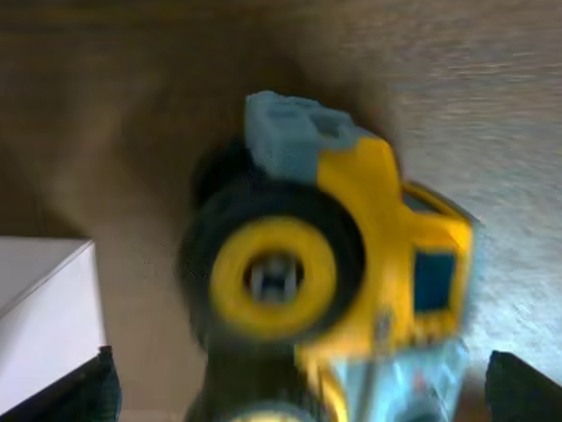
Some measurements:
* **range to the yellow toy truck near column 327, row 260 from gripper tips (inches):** 1.1
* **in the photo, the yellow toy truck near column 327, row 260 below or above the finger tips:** above
